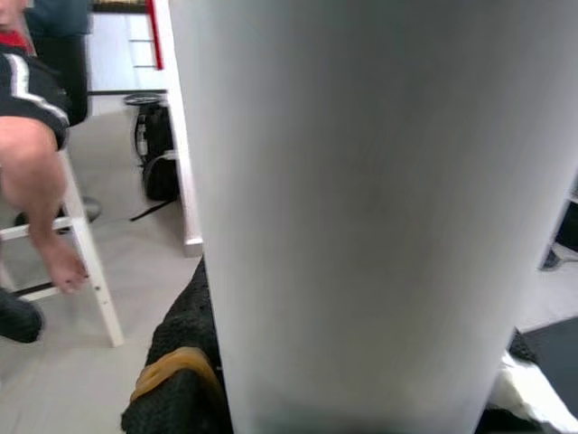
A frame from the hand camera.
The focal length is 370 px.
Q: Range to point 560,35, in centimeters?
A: 3.2 cm
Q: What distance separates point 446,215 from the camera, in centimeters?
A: 3.8 cm
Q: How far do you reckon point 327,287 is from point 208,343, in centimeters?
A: 3.2 cm
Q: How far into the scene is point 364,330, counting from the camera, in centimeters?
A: 5.3 cm
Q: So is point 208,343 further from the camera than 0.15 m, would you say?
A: No
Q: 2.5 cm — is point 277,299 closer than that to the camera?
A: No
